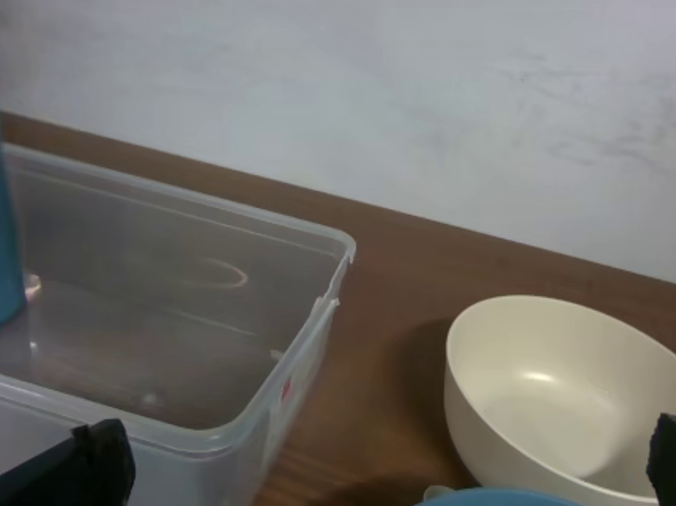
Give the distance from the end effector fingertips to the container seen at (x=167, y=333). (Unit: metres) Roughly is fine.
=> 0.31
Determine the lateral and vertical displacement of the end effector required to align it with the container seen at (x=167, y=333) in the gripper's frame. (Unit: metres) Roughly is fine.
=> left by 0.15, down by 0.13
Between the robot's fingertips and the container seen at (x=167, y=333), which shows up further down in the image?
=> the robot's fingertips
